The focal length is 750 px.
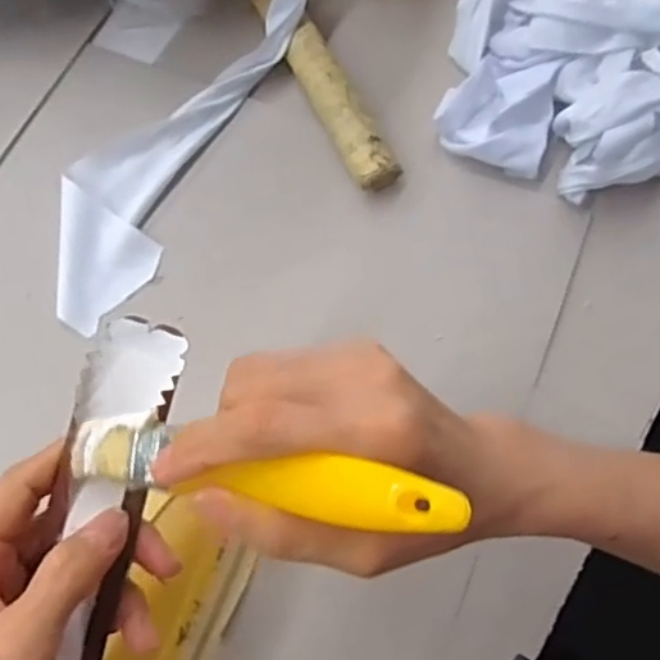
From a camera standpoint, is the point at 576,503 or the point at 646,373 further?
the point at 646,373

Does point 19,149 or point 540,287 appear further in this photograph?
point 19,149

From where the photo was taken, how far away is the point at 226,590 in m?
0.384

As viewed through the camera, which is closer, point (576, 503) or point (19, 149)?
point (576, 503)

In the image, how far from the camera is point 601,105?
16.34 inches

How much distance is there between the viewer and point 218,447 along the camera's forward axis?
238 millimetres

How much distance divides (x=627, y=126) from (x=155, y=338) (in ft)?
0.915

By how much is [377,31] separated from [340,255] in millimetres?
159

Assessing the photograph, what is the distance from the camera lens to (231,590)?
384mm

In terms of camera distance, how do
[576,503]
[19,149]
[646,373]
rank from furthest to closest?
[19,149], [646,373], [576,503]

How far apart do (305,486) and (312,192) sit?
0.847ft

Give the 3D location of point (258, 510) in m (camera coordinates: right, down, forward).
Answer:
(-0.022, 0.059, 0.244)

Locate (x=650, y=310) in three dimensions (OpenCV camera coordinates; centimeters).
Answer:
(18.2, -1.0, 41.9)

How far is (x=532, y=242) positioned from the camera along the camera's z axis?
0.430 meters

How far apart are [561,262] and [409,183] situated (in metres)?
0.101

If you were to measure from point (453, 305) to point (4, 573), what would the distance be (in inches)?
10.30

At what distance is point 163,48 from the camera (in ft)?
1.596

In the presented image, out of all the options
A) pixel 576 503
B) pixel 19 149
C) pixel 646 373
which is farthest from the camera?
pixel 19 149

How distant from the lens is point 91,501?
0.301 meters

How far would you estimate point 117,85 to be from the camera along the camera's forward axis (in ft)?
1.583

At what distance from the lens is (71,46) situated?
49.1 centimetres

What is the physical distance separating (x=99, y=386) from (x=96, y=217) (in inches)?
6.80

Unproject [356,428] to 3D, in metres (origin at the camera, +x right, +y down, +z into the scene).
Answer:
(0.009, 0.031, 0.232)
